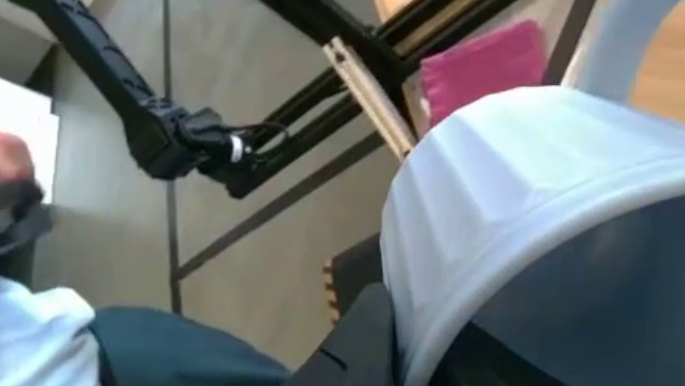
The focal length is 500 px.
the point at (368, 194) distance from viewpoint (feet)	6
dist the point at (366, 191) to the point at (411, 17) (feet)	4
point-to-point distance the point at (70, 222)–the point at (265, 281) (feet)	7
